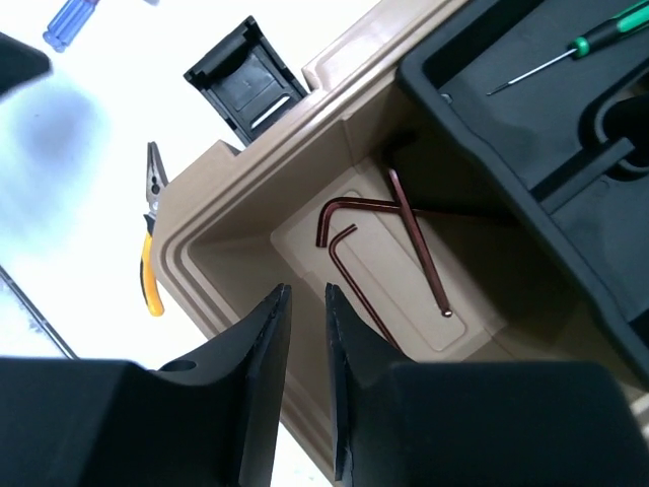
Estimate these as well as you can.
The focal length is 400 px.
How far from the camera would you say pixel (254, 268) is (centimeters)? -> 27.4
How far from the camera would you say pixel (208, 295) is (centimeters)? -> 20.7
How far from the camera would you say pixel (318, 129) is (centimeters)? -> 19.5
